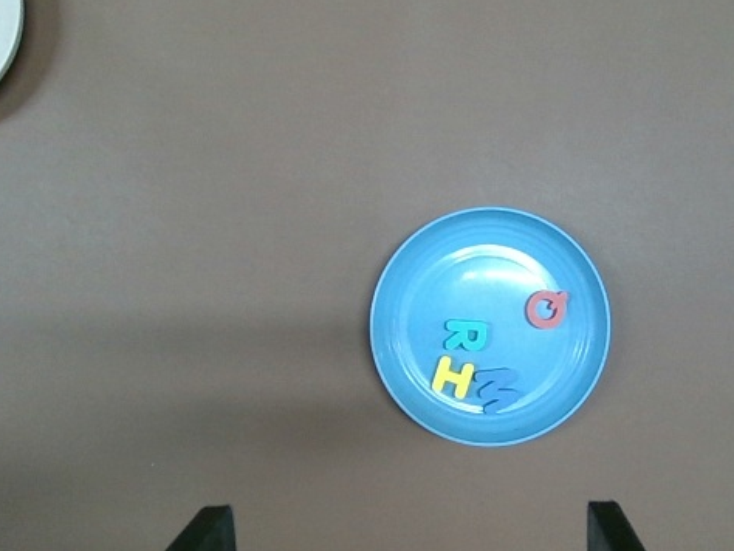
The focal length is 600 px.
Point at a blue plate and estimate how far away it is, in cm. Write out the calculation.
Position in the image: (488, 313)
Opposite edges: (370, 326), (610, 326)
Span in the image = 610 - 370 = 240 px
Physical span ≈ 19.8 cm
Distance from the camera = focal length * physical span / span in the image = 600 * 19.8 / 240 = 49.5 cm
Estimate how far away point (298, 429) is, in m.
0.516
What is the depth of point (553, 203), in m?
0.511
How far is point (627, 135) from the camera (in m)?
0.510
